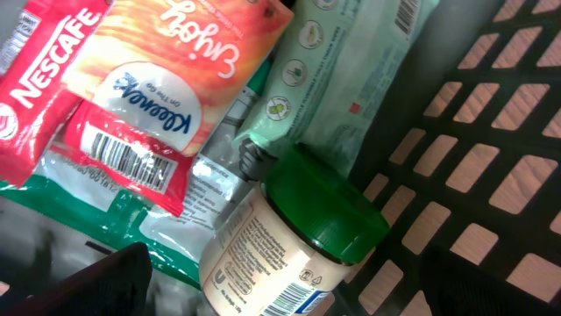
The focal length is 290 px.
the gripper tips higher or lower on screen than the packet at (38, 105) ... Lower.
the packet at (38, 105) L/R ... Left.
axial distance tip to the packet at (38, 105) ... 3.4 cm.
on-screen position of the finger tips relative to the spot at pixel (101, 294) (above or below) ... Above.
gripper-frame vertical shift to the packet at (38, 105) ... Up: 4.3 cm.
